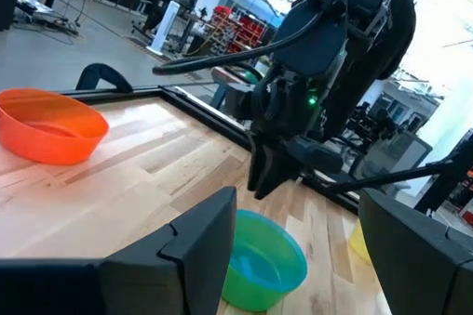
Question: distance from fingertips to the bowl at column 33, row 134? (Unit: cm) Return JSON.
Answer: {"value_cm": 36.6}

